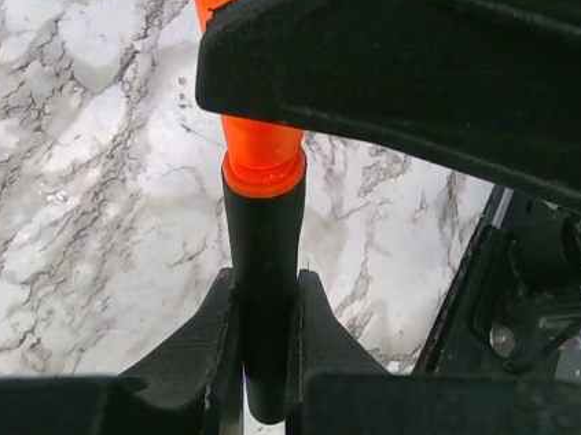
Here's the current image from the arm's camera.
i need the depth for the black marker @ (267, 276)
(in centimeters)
11.5

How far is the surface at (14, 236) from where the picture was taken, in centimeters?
30.0

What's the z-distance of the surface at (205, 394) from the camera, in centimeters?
6.8

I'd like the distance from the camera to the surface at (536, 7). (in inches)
2.8

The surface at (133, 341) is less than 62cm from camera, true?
Yes.

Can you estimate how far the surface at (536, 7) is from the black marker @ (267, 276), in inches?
2.8

